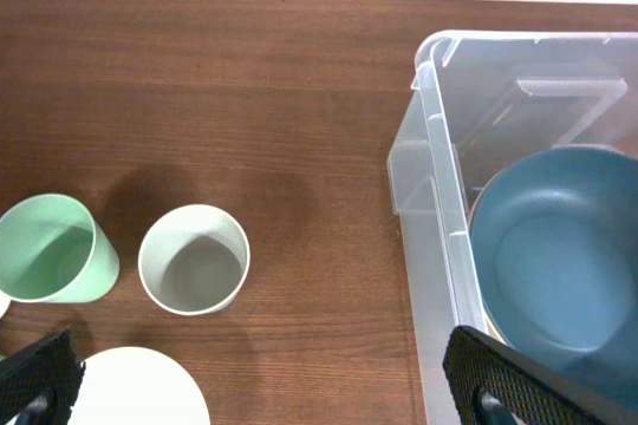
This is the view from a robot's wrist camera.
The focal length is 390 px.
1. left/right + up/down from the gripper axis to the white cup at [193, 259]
left by 3 inches and down by 5 inches
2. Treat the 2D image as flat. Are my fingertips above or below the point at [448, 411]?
above
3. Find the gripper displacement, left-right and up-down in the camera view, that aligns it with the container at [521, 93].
right by 8 inches and up by 1 inch
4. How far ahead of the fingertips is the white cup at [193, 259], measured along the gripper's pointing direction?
roughly 9 inches
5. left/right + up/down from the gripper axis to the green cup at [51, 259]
left by 7 inches and down by 4 inches
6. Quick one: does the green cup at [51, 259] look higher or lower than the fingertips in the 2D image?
higher
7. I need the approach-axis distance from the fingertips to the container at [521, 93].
roughly 10 inches
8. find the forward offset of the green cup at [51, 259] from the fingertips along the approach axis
roughly 8 inches
